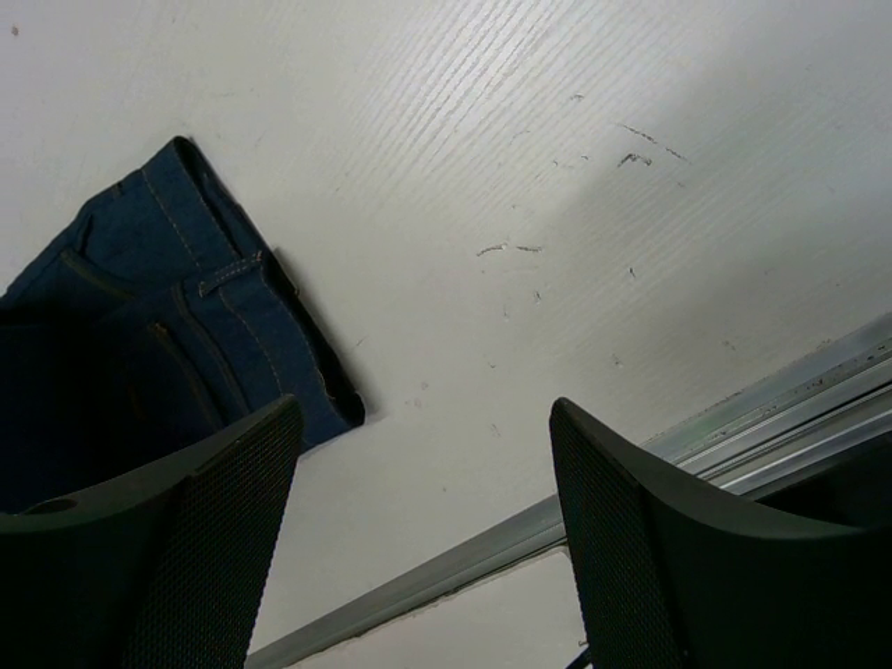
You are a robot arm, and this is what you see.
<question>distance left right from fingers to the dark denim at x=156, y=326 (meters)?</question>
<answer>left: 0.218 meters</answer>
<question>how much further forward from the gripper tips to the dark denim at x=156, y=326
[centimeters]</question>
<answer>19.1 centimeters</answer>
